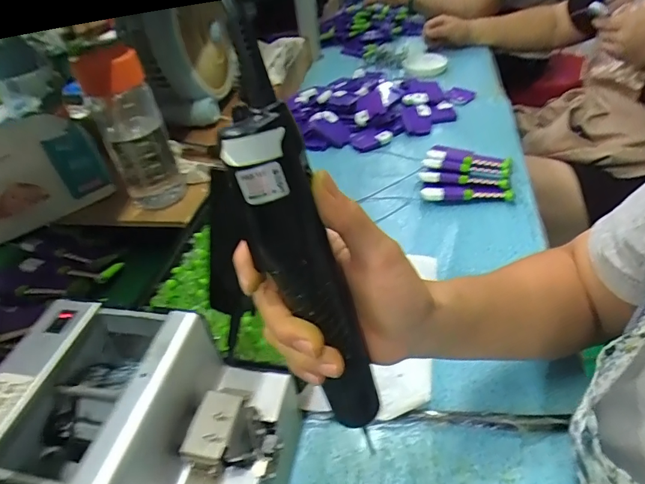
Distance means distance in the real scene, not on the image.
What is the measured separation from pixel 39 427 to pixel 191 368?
105mm

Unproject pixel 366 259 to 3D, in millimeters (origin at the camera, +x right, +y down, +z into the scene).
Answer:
(22, 9, 225)

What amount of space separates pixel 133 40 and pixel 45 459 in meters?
0.528

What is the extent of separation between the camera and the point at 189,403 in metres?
0.319

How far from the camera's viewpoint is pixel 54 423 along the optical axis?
1.016 feet

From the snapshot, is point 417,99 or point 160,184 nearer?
point 160,184

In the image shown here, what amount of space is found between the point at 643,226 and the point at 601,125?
2.368 feet

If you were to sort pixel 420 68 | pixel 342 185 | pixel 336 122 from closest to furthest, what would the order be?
pixel 342 185 < pixel 336 122 < pixel 420 68

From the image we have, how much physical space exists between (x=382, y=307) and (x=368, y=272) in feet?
0.077

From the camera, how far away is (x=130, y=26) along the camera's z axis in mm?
573

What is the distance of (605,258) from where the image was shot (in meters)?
0.309

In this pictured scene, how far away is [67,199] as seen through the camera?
593mm

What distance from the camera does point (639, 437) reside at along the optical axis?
228mm

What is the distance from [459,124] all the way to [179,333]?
2.275 feet

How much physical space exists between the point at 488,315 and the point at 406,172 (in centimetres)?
42.1

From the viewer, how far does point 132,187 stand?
0.600m

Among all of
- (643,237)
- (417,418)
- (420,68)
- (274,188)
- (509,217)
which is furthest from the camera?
(420,68)

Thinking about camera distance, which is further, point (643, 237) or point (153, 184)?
point (153, 184)

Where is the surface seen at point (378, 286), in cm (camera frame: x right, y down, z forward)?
(3.0, 2.4, 23.2)

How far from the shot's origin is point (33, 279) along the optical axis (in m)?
0.564

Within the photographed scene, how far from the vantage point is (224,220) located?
1.898 ft

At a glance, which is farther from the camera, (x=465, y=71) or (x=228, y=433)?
(x=465, y=71)

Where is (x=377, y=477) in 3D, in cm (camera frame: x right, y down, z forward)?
(4.4, 19.0, 35.2)
